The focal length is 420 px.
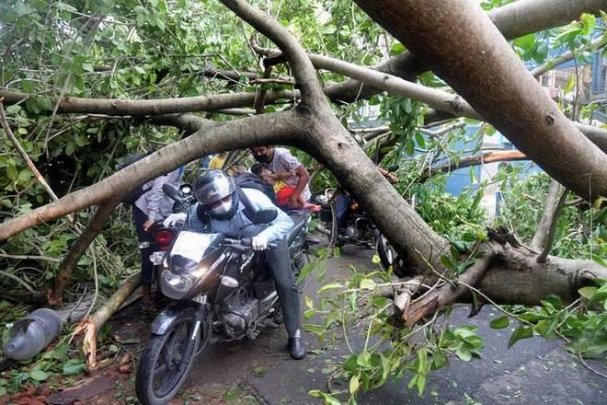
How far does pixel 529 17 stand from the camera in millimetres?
1607

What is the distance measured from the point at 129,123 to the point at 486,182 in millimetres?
3929

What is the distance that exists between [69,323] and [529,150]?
4141mm

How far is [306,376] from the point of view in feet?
10.5

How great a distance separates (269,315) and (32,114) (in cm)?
287

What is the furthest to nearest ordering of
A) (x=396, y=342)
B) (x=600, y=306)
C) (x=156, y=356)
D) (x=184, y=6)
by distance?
(x=184, y=6) > (x=156, y=356) > (x=396, y=342) > (x=600, y=306)

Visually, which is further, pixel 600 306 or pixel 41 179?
pixel 41 179

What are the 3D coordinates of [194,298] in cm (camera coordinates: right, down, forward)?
(-78, 69, 301)

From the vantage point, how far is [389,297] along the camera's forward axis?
202cm

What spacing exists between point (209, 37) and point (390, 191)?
320cm

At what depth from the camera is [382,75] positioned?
89.4 inches

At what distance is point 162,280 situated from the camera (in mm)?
2906

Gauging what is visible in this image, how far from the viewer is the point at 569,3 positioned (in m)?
1.41

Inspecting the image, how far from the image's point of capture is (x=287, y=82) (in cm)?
274

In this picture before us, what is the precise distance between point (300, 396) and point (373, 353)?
102 centimetres

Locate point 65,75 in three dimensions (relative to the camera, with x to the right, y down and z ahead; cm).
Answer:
(-169, -91, 300)

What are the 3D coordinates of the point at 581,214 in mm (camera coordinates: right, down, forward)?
(2108, 87, 3193)

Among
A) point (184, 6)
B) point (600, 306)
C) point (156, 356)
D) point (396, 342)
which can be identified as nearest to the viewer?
point (600, 306)

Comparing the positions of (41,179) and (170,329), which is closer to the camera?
(41,179)

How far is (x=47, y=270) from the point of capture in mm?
4414

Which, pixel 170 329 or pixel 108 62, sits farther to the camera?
pixel 108 62

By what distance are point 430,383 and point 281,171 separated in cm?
264

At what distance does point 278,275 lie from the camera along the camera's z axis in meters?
3.48
